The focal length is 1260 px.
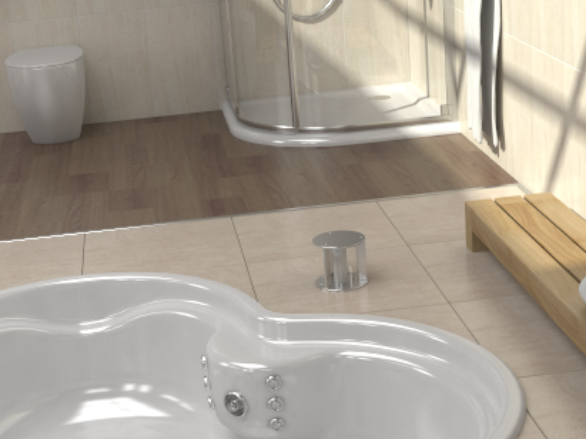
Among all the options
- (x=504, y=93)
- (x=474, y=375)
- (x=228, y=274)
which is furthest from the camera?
(x=504, y=93)

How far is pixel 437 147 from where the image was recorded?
4.98m

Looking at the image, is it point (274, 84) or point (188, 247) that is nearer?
point (188, 247)

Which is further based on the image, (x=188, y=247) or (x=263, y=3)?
(x=263, y=3)

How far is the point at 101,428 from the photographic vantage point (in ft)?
12.2

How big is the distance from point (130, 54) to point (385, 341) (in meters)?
2.91

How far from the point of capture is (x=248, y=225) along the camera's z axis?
419 centimetres

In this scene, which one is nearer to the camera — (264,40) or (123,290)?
(123,290)

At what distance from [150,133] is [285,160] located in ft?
2.89

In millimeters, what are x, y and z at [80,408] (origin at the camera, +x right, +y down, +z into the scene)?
(-639, 568, 3765)

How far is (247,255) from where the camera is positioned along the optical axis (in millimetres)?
3904

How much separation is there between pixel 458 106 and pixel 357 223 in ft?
3.99

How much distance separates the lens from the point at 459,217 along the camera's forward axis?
13.5 ft

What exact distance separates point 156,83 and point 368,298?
2.65m

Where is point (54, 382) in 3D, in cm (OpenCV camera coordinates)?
(-71, 49, 376)

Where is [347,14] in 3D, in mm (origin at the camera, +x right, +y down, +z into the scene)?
(211, -803, 4997)

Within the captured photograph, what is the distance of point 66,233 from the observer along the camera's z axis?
168 inches

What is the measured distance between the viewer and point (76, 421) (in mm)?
3739

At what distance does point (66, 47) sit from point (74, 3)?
0.22m

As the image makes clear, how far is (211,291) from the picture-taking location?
3.61 meters

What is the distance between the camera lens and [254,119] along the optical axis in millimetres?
5301

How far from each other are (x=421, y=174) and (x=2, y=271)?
1579mm

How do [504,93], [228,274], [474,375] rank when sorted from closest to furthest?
[474,375] → [228,274] → [504,93]
